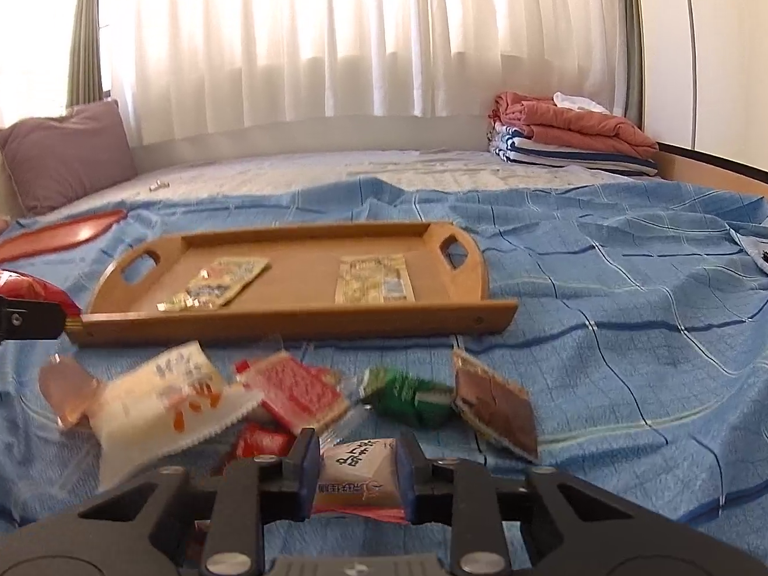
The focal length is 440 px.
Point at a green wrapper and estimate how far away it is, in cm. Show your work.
Position in the image: (419, 403)
Opposite edges: (363, 384), (452, 413)
Apparent size = √((452 - 363)² + (413 - 384)²) = 94 px
Real size ≈ 5.2 cm
Distance = focal length · real size / apparent size = 440 · 5.2 / 94 = 24.3 cm
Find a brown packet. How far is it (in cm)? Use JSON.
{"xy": [490, 403], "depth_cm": 21.2}
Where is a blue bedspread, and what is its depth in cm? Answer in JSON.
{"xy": [672, 366], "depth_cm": 26.4}
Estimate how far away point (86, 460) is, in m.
0.20
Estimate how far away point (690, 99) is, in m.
0.89
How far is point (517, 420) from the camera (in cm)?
21.0
